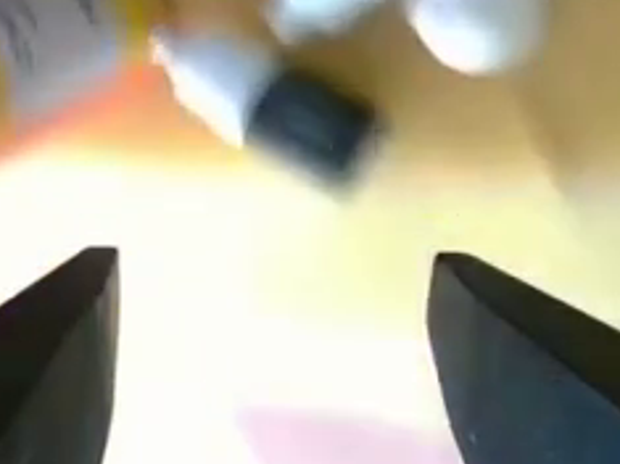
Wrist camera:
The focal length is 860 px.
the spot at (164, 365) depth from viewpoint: 20.7cm.
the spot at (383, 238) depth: 17.7cm.
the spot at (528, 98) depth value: 15.8cm.
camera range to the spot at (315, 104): 16.1cm.
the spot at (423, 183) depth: 17.0cm.
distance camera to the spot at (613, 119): 15.5cm.
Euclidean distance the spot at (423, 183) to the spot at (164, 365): 8.0cm.
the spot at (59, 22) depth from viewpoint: 14.7cm.
